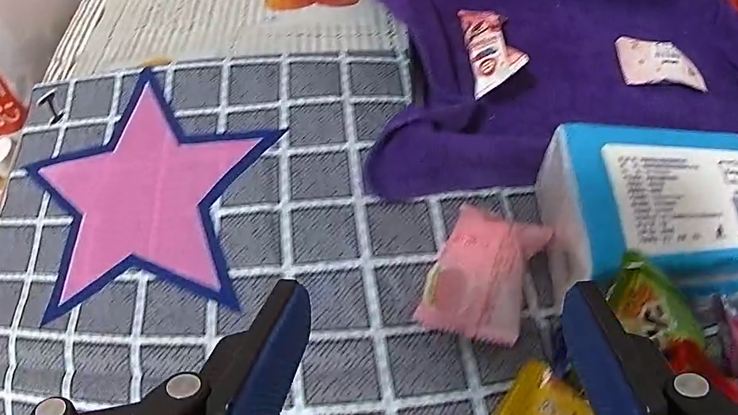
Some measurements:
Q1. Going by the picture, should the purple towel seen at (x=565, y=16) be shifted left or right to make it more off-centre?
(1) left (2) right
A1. (2)

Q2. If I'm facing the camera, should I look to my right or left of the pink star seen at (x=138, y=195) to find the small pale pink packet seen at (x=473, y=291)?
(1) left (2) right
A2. (1)

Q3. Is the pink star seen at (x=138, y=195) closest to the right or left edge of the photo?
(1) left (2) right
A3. (1)

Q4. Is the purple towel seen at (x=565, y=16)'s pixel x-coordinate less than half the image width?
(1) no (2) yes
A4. (1)

